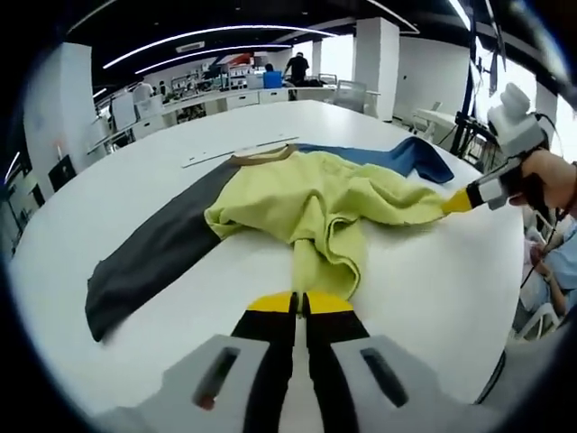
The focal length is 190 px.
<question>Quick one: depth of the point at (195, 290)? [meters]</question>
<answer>0.155</answer>
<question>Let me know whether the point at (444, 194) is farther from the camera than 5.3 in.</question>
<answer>yes</answer>
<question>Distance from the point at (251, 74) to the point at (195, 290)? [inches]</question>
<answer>119.5</answer>
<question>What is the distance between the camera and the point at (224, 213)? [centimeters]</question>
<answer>20.4</answer>
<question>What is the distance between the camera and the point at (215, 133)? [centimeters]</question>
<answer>52.1</answer>
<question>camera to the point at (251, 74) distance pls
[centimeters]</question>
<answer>224.4</answer>
